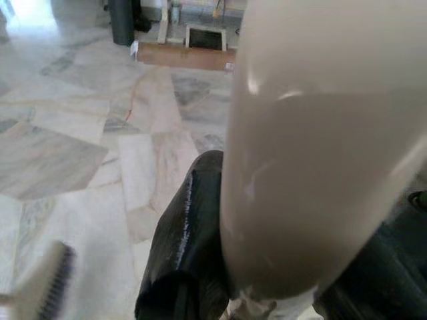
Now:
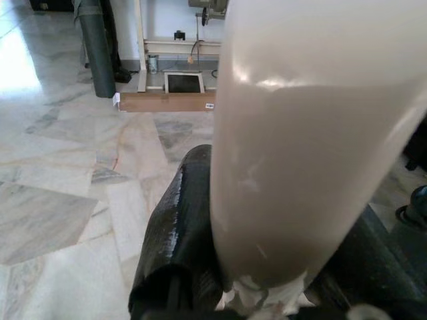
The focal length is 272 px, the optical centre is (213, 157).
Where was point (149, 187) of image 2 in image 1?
[160, 143]
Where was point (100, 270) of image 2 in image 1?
[107, 216]
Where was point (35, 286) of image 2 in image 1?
[46, 223]
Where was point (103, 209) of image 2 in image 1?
[113, 159]
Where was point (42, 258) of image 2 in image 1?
[53, 198]
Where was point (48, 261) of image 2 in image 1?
[58, 202]
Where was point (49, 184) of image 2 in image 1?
[62, 128]
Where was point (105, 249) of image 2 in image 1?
[113, 197]
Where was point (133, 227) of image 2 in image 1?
[141, 180]
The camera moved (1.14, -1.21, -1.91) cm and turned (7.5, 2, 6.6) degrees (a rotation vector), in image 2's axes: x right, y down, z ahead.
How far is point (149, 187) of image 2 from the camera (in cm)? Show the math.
In image 1: (160, 143)
Lens distortion: small
With the camera's turn undone = (160, 143) rotated by (-7.5, -2, -6.6) degrees = (151, 185)
Shift in x = 151 - 149 = 2 px, too small to triangulate
Depth by eye ≈ 111.4 cm
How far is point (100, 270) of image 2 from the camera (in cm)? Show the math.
In image 1: (107, 216)
Lens distortion: small
With the camera's turn undone = (107, 216) rotated by (-7.5, -2, -6.6) degrees = (101, 269)
Shift in x = 101 - 100 = 1 px, too small to triangulate
Depth by eye ≈ 83.8 cm
